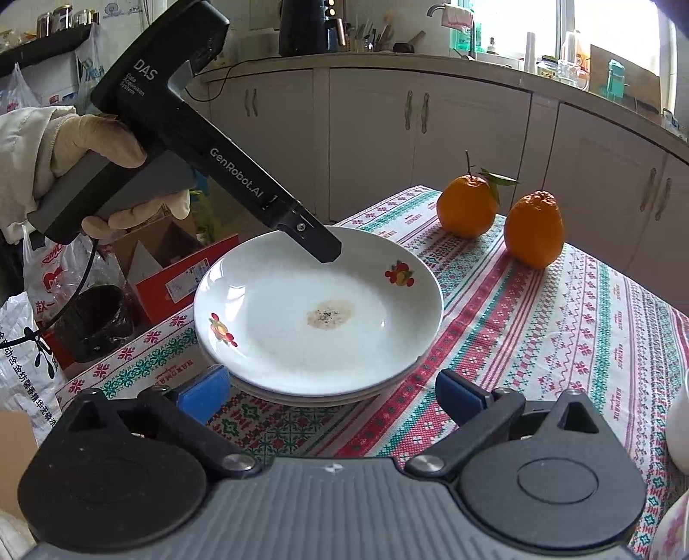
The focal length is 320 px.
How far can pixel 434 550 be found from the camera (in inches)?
1.32

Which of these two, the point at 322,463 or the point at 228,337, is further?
the point at 228,337

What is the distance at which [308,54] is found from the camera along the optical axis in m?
1.048

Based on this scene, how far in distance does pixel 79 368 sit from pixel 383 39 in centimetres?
180.1

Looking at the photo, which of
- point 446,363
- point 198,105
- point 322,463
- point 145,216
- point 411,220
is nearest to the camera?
point 322,463

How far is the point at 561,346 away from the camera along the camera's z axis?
0.805ft

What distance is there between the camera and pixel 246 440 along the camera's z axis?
0.185 m

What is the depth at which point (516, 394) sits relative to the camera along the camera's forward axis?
88 millimetres

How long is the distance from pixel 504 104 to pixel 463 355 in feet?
2.937

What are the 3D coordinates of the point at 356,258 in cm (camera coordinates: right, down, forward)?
(2.1, -3.4, 29.2)

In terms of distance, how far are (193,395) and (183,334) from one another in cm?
17.3

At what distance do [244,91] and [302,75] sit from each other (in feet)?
1.282

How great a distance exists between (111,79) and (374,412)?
257 millimetres

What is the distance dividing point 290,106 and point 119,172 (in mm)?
1299

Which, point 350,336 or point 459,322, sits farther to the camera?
point 459,322

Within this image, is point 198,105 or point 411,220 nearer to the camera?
point 411,220

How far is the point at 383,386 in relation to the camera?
17.3cm

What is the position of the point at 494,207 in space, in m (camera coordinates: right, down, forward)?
(0.204, -0.112, 0.359)

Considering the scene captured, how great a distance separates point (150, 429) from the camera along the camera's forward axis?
80 mm

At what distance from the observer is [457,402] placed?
4.32 inches

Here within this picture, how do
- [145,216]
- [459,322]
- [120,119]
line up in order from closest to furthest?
[120,119] → [145,216] → [459,322]

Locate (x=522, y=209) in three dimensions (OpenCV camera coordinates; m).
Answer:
(0.220, -0.100, 0.318)

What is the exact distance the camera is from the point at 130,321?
2.385 feet
